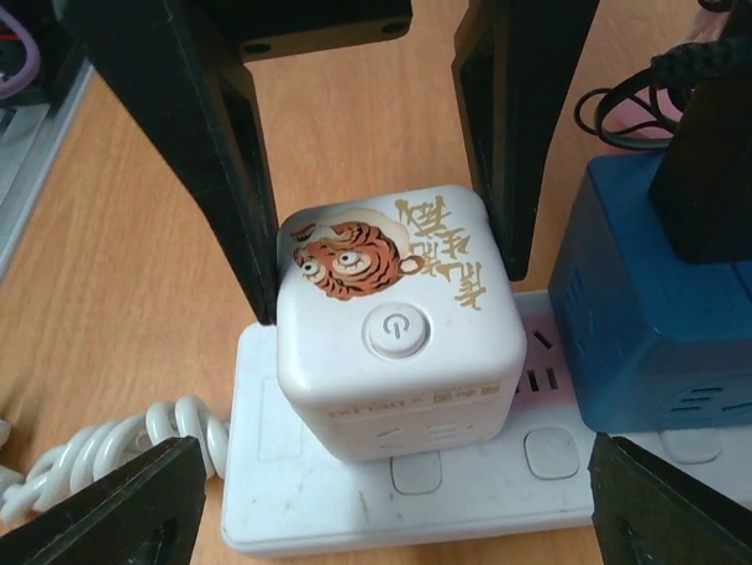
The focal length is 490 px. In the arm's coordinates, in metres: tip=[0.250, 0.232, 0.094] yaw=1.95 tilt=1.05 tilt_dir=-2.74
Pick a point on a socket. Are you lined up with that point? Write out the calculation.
Socket: pixel (321, 495)
Going straight down, the gripper lands at: (402, 516)
Error right in the image ≈ -0.025 m
Error up in the image ≈ 0.006 m
Image right, in the arm's axes = (cos(yaw), sin(yaw)) = (cos(1.95), sin(1.95)) = (-0.370, 0.929)
Image up, in the arm's axes = (-sin(yaw), cos(yaw)) = (-0.929, -0.370)
Move = error right × image right + error up × image up = -0.025 × (-0.370, 0.929) + 0.006 × (-0.929, -0.370) = (0.004, -0.025) m
Goal = tip + move = (0.250, 0.232) + (0.004, -0.025) = (0.254, 0.207) m
Length of the move = √(0.004² + (-0.025)²) = 0.025 m
Lined up (within 0.02 m)? 0.025 ≥ 0.02, so no
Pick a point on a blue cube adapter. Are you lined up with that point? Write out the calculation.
Blue cube adapter: pixel (667, 322)
Going straight down, the gripper lands at: (402, 516)
Error right in the image ≈ 0.060 m
Error up in the image ≈ 0.028 m
Image right, in the arm's axes = (cos(yaw), sin(yaw)) = (cos(1.95), sin(1.95)) = (-0.370, 0.929)
Image up, in the arm's axes = (-sin(yaw), cos(yaw)) = (-0.929, -0.370)
Move = error right × image right + error up × image up = 0.060 × (-0.370, 0.929) + 0.028 × (-0.929, -0.370) = (-0.048, 0.045) m
Goal = tip + move = (0.250, 0.232) + (-0.048, 0.045) = (0.202, 0.277) m
Length of the move = √((-0.048)² + 0.045²) = 0.066 m
Lined up (within 0.02 m)? 0.066 ≥ 0.02, so no
